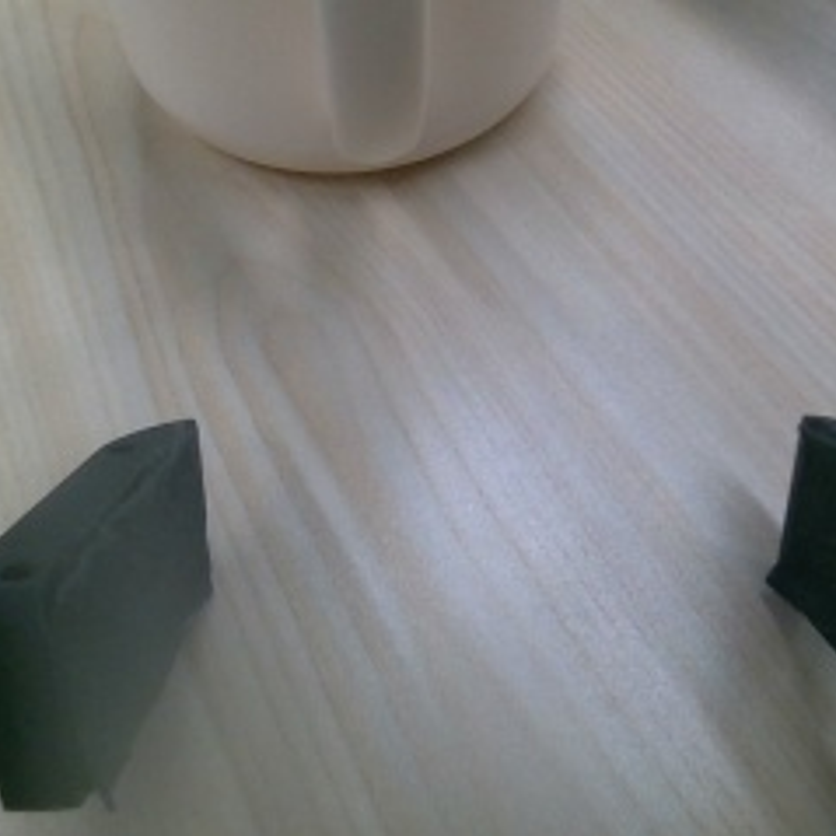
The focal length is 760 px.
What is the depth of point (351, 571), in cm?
10.3
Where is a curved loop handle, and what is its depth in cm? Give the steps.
Location: (386, 117)
Edge pixels: (330, 82), (421, 82)
Size in pixels = 421 - 330 = 91 px
Real size ≈ 1.1 cm
Distance from the camera = focal length · real size / size in pixels = 760 · 1.1 / 91 = 9.2 cm
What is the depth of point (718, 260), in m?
0.128
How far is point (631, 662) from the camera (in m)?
0.096
